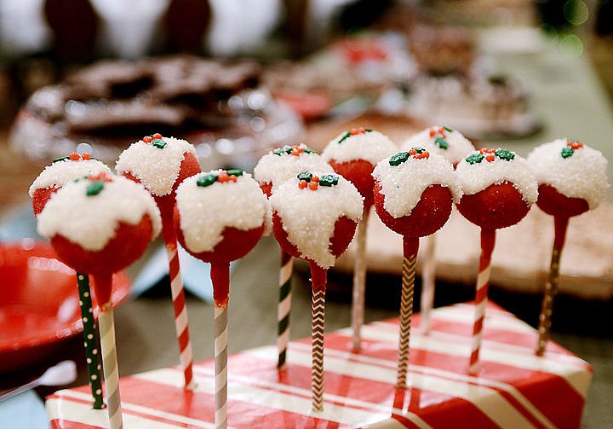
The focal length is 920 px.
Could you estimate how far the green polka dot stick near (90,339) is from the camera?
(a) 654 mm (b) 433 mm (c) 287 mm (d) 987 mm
(b)
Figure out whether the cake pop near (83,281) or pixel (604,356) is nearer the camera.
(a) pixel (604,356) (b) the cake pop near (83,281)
(b)
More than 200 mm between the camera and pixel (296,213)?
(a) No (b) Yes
(b)
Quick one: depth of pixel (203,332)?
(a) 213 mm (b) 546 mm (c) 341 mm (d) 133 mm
(b)
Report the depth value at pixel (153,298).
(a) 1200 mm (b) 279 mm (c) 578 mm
(c)
